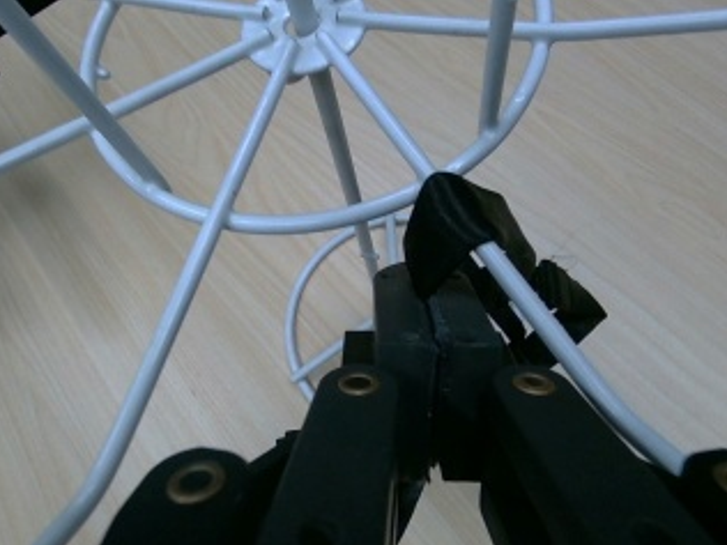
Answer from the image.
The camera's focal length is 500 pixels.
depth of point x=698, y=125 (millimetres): 309
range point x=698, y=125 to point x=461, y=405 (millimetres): 322
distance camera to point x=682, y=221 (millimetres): 288
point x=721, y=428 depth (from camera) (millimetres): 246
